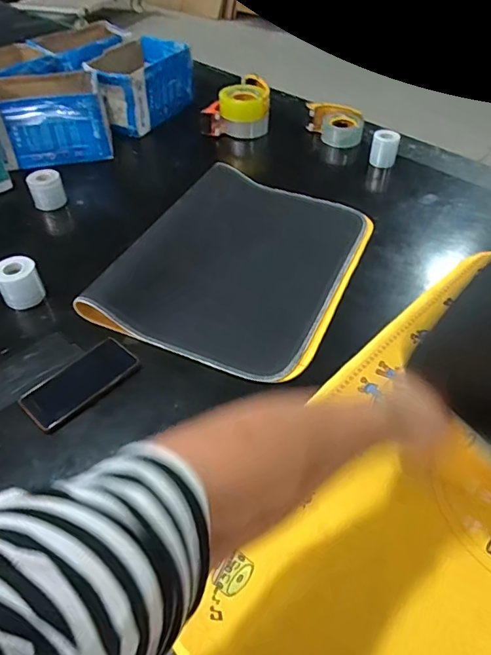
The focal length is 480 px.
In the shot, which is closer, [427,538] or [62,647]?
[62,647]

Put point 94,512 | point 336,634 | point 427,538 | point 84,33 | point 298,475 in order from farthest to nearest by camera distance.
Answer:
point 84,33 > point 427,538 > point 336,634 > point 298,475 > point 94,512

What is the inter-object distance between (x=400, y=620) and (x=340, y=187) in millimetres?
1079

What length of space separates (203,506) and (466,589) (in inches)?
13.98

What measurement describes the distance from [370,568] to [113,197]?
3.320 ft

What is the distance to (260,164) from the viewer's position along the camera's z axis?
133.4 centimetres

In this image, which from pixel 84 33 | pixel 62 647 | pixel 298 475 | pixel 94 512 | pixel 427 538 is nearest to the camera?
pixel 62 647

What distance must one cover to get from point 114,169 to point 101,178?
43 millimetres

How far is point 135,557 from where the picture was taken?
0.797 feet

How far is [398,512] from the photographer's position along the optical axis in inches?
21.19

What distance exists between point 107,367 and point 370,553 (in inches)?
17.34

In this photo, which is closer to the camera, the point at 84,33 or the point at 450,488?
the point at 450,488

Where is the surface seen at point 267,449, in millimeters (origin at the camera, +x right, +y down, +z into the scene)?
(15, 84, 331)

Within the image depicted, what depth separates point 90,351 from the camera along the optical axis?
0.747 m

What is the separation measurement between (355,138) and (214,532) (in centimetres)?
116.3

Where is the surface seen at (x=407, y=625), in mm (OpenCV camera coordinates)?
(158, 291, 467)

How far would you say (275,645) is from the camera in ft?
1.499

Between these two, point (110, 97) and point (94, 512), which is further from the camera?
point (110, 97)

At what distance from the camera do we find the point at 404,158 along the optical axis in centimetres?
119.5

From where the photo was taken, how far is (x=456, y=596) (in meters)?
0.483

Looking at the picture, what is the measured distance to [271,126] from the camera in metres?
1.299

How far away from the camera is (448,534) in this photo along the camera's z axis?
522 millimetres

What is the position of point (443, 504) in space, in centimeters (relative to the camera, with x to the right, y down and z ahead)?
(22.5, 20.1, 54.4)
